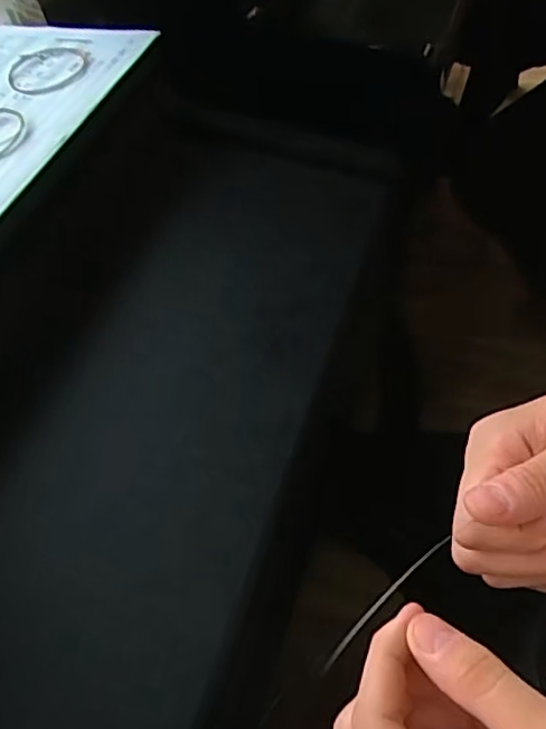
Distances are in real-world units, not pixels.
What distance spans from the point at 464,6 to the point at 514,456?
1090 millimetres

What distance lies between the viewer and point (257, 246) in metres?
0.461

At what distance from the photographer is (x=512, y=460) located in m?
0.253

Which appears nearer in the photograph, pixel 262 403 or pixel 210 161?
pixel 262 403

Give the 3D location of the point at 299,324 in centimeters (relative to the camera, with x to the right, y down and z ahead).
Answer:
(1.8, -2.8, 42.9)

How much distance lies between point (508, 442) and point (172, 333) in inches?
9.12

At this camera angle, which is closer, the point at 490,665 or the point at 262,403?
the point at 490,665

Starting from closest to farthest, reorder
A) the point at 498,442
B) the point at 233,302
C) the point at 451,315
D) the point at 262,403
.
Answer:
the point at 498,442
the point at 262,403
the point at 233,302
the point at 451,315

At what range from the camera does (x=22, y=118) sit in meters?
0.468

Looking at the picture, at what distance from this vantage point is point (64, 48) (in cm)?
53.0

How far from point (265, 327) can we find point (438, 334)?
0.890 metres

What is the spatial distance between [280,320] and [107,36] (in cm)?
30.5

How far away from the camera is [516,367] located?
1.276 m

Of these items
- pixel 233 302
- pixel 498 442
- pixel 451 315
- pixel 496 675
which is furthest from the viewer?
pixel 451 315

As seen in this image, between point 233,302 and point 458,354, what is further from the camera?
point 458,354

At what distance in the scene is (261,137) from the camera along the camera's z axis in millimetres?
516

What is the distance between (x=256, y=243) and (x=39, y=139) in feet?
0.553

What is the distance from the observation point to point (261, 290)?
44.2 cm

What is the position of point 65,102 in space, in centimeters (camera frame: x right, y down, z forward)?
(-15.4, -19.5, 46.9)

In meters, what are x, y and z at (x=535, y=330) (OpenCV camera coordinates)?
(0.526, -0.068, 1.258)

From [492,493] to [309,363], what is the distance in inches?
7.40

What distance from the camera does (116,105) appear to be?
1.538 feet

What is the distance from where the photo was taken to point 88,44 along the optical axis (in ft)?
1.744
